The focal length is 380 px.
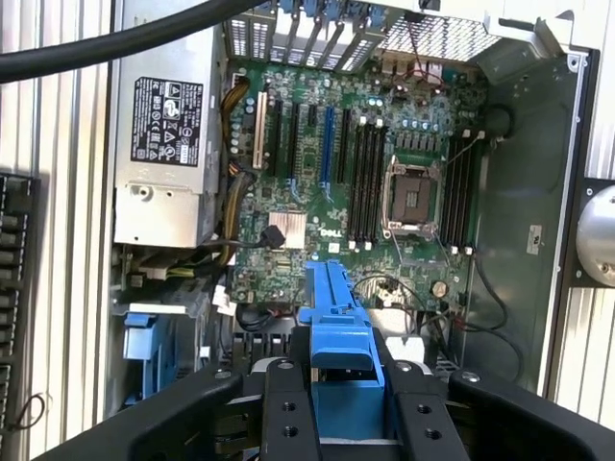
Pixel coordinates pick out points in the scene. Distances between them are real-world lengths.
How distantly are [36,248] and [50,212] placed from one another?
4.5 centimetres

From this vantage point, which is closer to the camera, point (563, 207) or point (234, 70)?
point (563, 207)

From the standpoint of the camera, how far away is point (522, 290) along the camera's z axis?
40.4cm

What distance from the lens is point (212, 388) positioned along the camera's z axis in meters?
0.095

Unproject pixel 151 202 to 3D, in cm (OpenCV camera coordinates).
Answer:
(-12.2, -2.6, 29.7)

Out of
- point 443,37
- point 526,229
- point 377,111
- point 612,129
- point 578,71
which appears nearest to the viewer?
point 578,71

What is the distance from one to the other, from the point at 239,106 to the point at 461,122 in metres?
0.282

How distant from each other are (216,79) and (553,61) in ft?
1.045

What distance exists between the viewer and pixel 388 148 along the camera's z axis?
0.474 meters

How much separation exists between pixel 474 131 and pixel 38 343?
60.0cm

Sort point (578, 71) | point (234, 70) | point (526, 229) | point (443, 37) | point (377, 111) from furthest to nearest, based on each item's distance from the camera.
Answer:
1. point (377, 111)
2. point (234, 70)
3. point (526, 229)
4. point (443, 37)
5. point (578, 71)

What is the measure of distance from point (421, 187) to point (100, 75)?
16.22 inches

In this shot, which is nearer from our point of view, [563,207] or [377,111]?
[563,207]

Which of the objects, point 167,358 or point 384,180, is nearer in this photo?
point 167,358

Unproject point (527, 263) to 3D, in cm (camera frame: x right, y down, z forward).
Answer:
(23.5, 3.1, 40.1)

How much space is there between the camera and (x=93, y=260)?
455 millimetres

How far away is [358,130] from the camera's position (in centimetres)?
46.1

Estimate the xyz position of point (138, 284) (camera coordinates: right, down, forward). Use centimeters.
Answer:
(-14.7, 4.4, 32.9)

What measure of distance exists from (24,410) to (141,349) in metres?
0.269

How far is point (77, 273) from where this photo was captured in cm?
45.4

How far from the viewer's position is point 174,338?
1.461 feet

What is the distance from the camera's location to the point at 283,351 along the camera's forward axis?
40.3 cm

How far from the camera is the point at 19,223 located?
1.334ft
